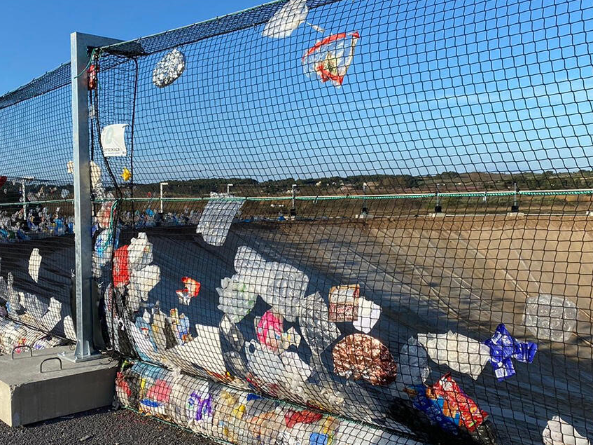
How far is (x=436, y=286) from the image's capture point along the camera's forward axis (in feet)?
36.7

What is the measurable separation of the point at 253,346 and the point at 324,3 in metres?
1.98

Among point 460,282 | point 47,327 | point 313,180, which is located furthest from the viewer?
point 460,282

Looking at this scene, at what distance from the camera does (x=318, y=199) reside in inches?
142

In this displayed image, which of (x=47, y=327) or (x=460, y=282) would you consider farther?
(x=460, y=282)

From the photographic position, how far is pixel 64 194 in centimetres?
528

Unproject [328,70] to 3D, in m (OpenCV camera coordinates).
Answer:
(0.17, -0.80, 3.27)

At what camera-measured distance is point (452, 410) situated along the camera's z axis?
9.44 feet

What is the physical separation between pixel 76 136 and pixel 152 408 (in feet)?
7.03

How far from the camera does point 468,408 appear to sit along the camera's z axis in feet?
9.37

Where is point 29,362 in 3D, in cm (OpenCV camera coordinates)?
(-205, 107, 454)

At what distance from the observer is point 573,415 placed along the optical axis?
10.7 ft

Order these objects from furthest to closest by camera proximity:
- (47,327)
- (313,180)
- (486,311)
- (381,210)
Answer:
(486,311) → (47,327) → (381,210) → (313,180)

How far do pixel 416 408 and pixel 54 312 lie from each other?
136 inches

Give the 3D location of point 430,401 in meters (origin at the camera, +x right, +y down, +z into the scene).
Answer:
(0.63, 0.85, 2.92)

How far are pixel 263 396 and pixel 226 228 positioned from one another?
1.05 meters

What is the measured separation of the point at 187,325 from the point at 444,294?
7.02 metres

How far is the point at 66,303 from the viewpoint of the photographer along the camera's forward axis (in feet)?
16.3

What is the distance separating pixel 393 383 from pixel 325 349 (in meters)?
0.40

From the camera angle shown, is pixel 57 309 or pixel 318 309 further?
pixel 57 309

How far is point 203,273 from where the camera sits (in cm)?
393

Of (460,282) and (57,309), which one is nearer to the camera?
(57,309)

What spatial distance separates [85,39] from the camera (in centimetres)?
468
